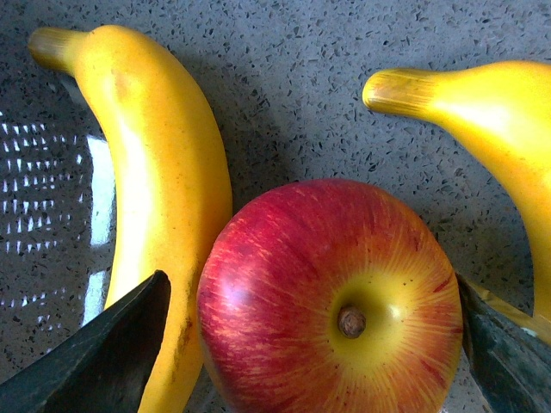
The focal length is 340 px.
**Find the depth of the apple at (284, 259). Report lengths in centimetres. Digits only.**
7.4

**How far do you reckon the apple at (284, 259) is from pixel (274, 339) in centimetres? Digits only.**
1.7

**Estimate how far from the lens pixel (250, 311) is. Report lengths in centimetres. Digits only.**
7.3

